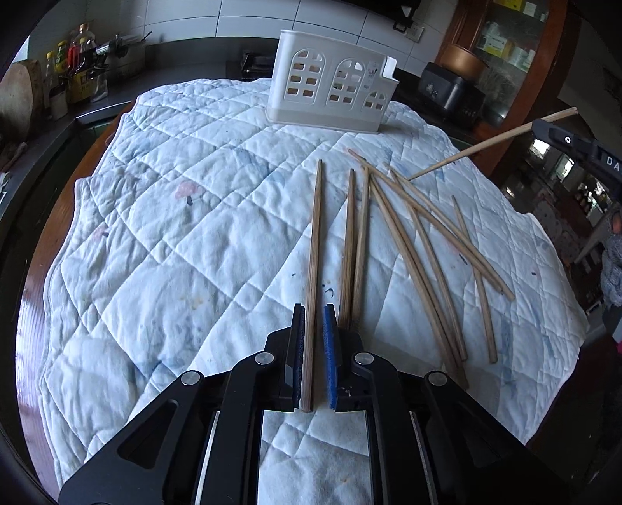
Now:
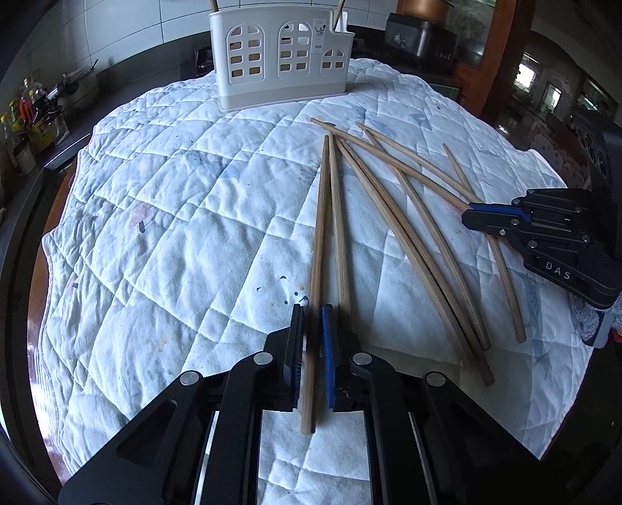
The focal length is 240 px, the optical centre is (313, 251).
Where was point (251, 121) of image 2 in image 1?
[296, 137]
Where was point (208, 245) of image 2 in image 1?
[253, 231]
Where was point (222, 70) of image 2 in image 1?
[279, 84]
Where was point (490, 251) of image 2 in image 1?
[476, 288]
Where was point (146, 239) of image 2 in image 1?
[192, 212]
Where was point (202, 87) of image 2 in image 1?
[250, 92]
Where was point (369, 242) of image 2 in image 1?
[382, 260]
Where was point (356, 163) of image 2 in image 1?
[379, 196]
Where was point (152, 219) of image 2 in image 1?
[200, 197]
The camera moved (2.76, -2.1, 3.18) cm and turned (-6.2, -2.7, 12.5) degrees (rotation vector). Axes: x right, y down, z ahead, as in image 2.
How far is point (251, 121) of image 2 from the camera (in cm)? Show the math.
Match in image 1: (296, 137)
Lens distortion: too large to triangulate
Depth by eye ≈ 24.5 cm
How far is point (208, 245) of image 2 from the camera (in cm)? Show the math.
Match in image 1: (253, 231)
Lens distortion: too large to triangulate
Depth by eye ≈ 14.9 cm
